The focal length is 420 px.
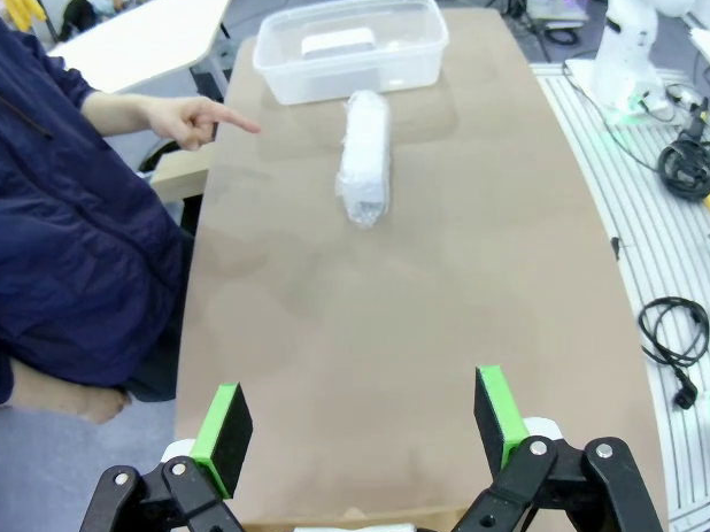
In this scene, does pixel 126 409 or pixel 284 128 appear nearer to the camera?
pixel 284 128

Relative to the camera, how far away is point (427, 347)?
0.480m

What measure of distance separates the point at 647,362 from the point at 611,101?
0.584m

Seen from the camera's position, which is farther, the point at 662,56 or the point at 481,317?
the point at 662,56

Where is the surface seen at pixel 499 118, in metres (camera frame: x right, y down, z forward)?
(0.238, -0.243, 0.635)

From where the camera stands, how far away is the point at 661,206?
669mm

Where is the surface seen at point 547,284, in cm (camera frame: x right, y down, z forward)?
(24.5, 2.3, 49.4)

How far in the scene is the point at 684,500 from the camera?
426 mm

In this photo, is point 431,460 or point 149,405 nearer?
point 431,460

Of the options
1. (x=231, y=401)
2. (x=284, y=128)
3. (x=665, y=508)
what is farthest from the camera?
(x=284, y=128)

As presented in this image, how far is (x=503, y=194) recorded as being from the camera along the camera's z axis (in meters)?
0.565

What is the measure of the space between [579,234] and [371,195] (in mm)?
292

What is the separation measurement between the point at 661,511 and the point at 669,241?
19.90 inches

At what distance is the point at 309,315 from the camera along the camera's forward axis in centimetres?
52.0

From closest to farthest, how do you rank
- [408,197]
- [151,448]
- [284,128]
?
[408,197], [284,128], [151,448]

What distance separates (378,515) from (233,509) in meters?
0.169

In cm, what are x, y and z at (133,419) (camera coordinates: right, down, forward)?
(-88.2, 61.2, 142.9)

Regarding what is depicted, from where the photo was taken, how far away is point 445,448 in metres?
0.423

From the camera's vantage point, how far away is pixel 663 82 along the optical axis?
0.811m

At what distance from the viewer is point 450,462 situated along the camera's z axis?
41.5 centimetres

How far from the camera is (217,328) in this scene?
528 mm

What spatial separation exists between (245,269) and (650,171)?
2.668 feet

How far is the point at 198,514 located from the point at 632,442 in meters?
0.498
